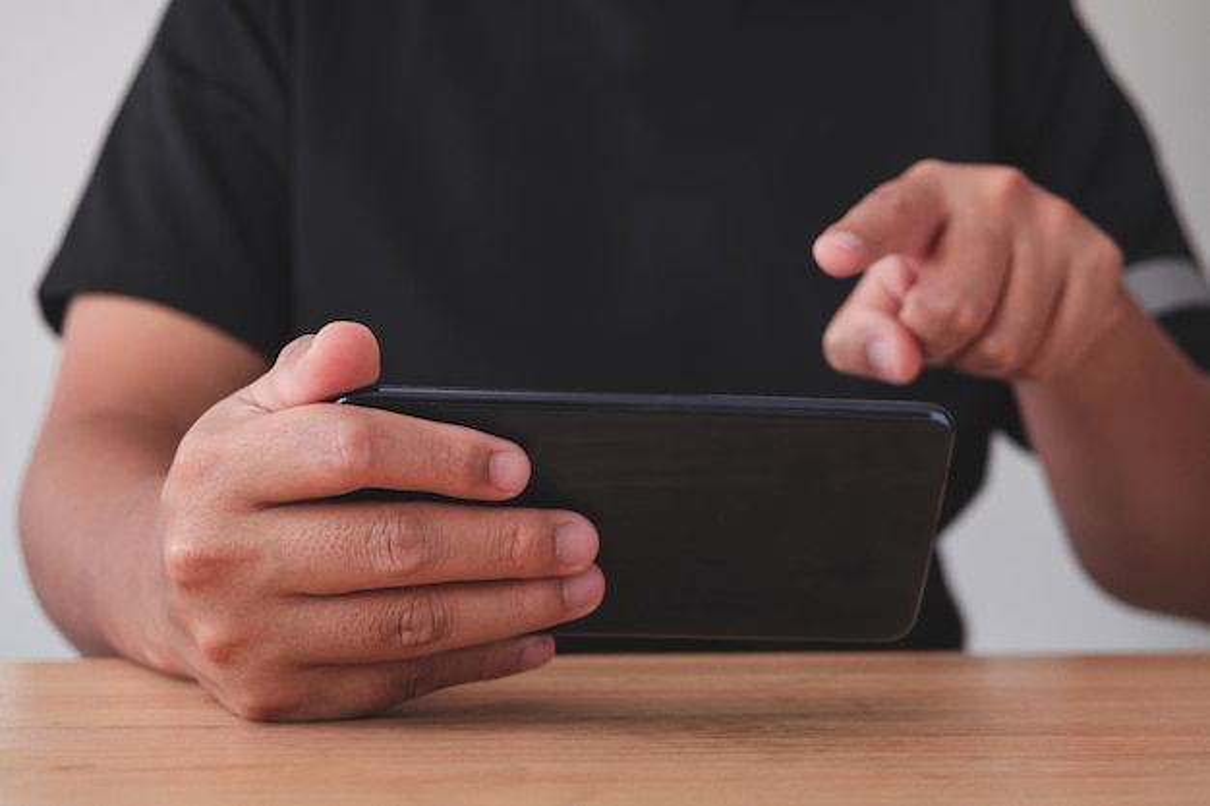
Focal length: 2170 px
[INFO] Distance (pixel (658, 466), the smartphone @ (727, 503)): 0.022 m.
[INFO] the smartphone @ (727, 503) depth from viewpoint: 0.566 m.
[INFO] lens-to-pixel (406, 488) distance: 0.546 m.
[INFO] depth of pixel (329, 515): 0.552 m.
[INFO] viewer distance to pixel (859, 337): 0.719 m.
[INFO] range pixel (859, 337) to pixel (329, 515): 0.233 m.
[INFO] depth reading for pixel (658, 466): 0.559 m.
